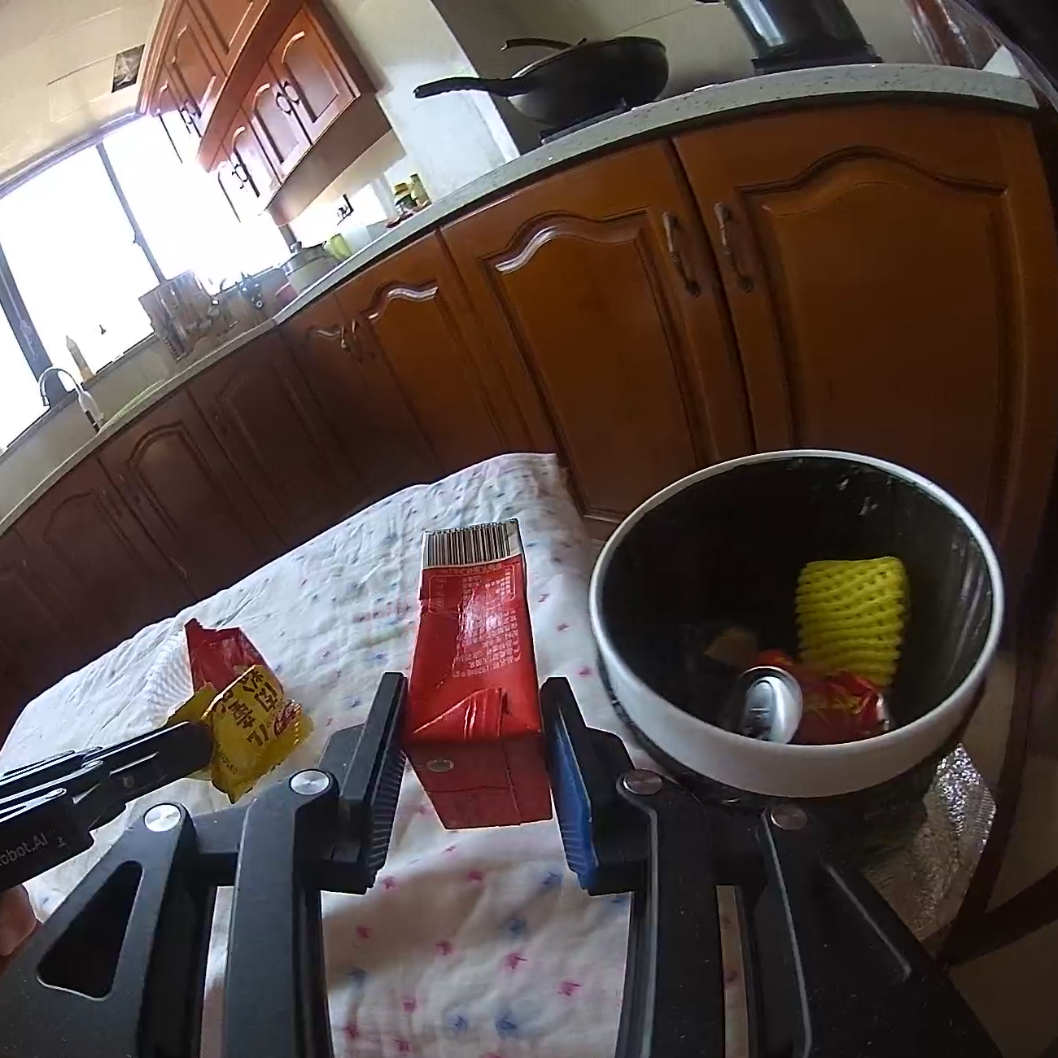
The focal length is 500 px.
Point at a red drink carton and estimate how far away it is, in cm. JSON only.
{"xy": [477, 684], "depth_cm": 11.2}
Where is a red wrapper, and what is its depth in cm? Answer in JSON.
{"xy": [839, 709], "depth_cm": 17.6}
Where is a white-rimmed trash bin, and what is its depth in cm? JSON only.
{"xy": [729, 758], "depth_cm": 13.3}
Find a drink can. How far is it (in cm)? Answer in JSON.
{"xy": [770, 705], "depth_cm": 17.3}
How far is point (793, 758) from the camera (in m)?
0.115
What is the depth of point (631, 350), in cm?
61.6
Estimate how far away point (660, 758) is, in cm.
16.5
